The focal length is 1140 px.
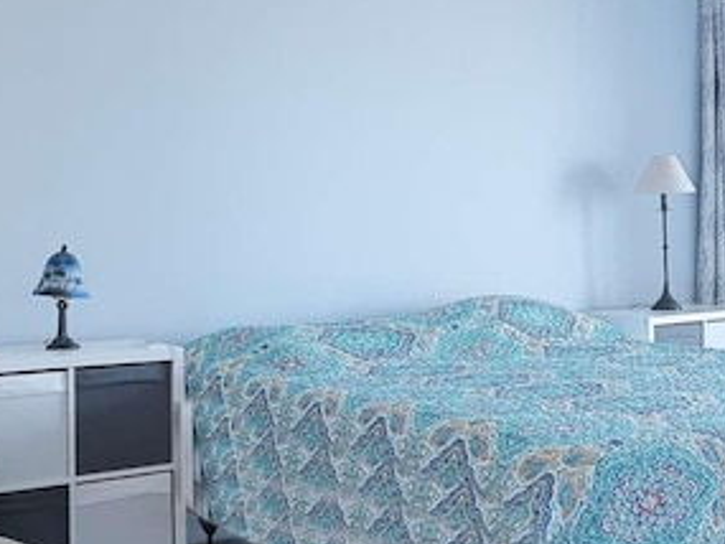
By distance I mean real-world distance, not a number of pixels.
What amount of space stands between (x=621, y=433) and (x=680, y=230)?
3.21 m

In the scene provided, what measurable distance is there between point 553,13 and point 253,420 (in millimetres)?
2566

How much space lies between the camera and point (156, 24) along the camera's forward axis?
3.88 metres

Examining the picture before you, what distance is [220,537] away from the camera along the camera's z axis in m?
3.92

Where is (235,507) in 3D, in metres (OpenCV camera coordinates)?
(-0.39, 0.71, 3.45)

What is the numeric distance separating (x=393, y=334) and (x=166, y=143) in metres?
1.03

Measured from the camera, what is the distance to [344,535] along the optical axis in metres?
3.01

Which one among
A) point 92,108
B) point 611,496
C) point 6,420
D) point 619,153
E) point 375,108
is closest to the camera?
point 611,496

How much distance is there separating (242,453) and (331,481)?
1.51 ft

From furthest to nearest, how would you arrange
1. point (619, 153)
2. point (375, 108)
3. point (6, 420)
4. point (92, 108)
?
point (619, 153), point (375, 108), point (92, 108), point (6, 420)

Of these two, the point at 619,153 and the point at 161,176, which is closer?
the point at 161,176

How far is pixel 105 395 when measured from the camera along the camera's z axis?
10.9 feet

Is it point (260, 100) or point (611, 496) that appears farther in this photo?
point (260, 100)

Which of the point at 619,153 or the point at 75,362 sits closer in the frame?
the point at 75,362

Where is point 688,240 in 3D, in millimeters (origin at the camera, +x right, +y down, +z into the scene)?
(1540, -154, 5592)

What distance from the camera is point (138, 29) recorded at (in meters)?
3.84

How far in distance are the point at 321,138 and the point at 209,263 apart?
68 centimetres

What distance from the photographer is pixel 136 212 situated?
3.84 metres

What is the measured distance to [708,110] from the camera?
18.1 feet

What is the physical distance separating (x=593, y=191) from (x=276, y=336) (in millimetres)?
2117

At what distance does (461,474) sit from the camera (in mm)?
2617

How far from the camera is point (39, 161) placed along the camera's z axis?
11.9 ft

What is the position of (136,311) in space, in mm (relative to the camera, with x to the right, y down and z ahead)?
(-770, 134, 3840)
